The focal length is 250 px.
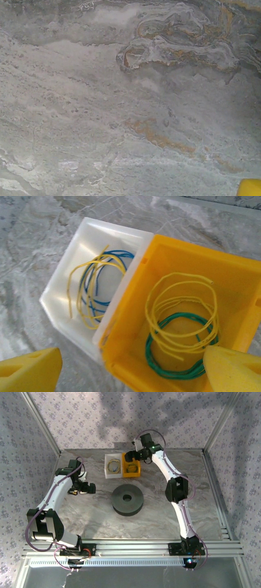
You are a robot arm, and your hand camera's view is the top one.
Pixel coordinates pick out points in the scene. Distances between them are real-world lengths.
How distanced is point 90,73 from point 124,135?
64 mm

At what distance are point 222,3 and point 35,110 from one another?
181mm

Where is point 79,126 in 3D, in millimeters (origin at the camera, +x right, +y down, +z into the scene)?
(-46, 25, 220)

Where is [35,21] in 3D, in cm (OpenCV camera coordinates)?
(-7.7, -6.2, 19.5)

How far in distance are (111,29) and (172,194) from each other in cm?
16.8

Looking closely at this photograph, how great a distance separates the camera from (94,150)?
0.23 metres

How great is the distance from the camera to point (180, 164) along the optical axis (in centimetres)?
24.1

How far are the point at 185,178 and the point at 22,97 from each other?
170 mm

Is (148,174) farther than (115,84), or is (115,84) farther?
(148,174)

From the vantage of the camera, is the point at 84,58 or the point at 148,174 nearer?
the point at 84,58

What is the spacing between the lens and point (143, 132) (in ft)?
0.75

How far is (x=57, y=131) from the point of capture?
0.22 meters

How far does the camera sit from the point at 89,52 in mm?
206

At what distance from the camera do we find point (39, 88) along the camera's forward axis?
0.21 meters

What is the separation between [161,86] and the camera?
22.1cm

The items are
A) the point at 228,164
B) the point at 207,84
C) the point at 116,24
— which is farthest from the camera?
the point at 228,164

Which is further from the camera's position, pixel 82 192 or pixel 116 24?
pixel 82 192

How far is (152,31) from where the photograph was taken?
0.685 ft

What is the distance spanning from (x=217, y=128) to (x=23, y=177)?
0.19 m

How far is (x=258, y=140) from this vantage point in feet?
0.80

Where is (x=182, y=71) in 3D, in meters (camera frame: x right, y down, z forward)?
(0.044, -0.023, 0.220)

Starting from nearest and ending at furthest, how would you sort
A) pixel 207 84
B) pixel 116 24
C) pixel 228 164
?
pixel 116 24, pixel 207 84, pixel 228 164

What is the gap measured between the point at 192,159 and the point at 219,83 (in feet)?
0.25
